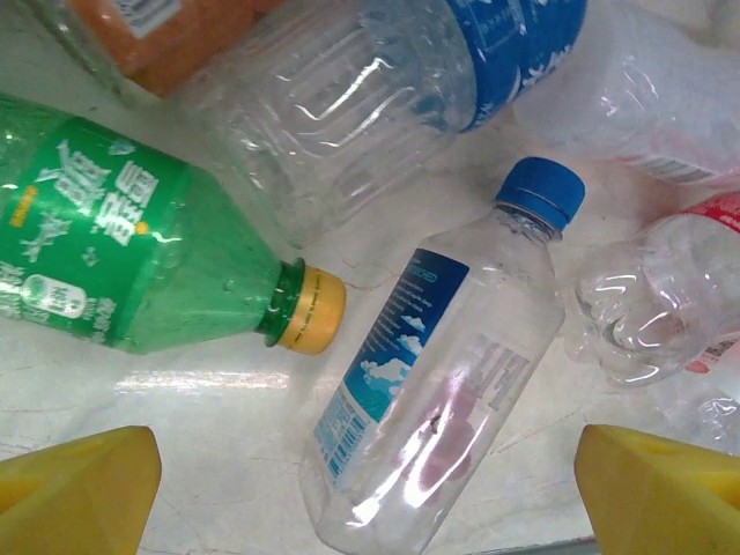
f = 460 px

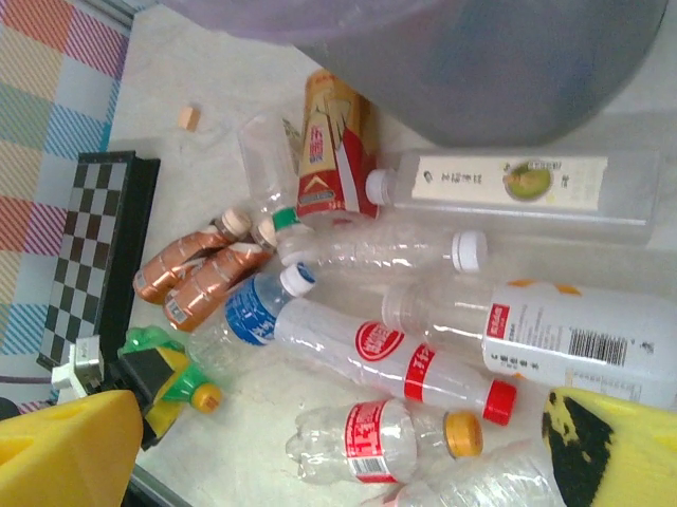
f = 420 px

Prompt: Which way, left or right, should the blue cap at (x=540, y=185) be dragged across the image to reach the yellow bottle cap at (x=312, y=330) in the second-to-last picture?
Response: left

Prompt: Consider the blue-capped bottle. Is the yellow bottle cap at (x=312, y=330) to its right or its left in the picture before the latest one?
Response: left

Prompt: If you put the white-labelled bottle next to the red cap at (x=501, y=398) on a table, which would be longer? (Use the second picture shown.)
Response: the white-labelled bottle

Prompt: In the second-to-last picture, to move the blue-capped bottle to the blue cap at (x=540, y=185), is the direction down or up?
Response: up

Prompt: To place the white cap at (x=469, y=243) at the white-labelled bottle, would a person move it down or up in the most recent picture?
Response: down

